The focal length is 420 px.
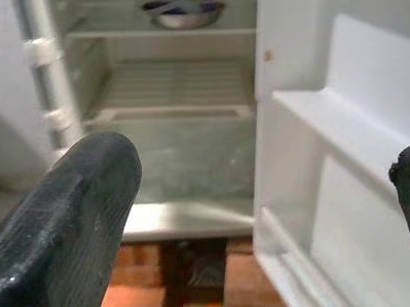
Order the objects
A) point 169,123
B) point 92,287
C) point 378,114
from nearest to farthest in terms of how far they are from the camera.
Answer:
point 92,287, point 378,114, point 169,123

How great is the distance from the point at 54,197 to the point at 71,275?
0.013 metres

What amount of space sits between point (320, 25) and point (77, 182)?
0.501 m

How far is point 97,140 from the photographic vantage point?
92mm

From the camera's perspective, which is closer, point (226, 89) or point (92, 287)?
point (92, 287)

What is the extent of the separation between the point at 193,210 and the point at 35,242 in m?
0.844

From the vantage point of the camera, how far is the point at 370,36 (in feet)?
1.499

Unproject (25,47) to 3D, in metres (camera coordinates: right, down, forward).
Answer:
(-0.280, -0.166, 0.651)

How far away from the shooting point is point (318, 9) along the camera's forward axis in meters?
0.503

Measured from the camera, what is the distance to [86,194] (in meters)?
0.073

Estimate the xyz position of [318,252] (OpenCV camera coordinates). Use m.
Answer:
(0.194, 0.169, 0.698)

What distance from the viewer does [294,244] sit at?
2.076 feet

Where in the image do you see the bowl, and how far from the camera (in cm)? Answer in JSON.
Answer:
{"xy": [179, 10], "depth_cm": 73.9}

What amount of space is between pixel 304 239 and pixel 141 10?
1.656ft

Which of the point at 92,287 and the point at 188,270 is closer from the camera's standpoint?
the point at 92,287

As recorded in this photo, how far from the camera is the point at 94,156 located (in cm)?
8.5

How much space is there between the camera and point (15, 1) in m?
0.613

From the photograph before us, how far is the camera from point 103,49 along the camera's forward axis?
2.994ft
